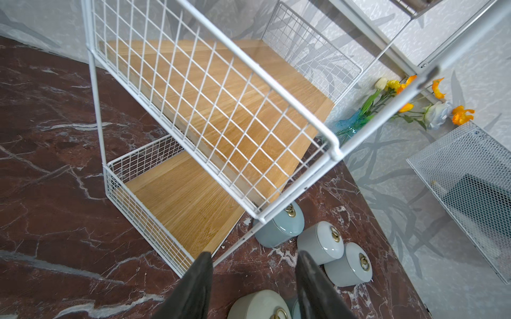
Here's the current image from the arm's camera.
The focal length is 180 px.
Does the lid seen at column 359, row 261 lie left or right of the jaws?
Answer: right
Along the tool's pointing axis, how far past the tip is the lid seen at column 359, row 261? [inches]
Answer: 7.3 in
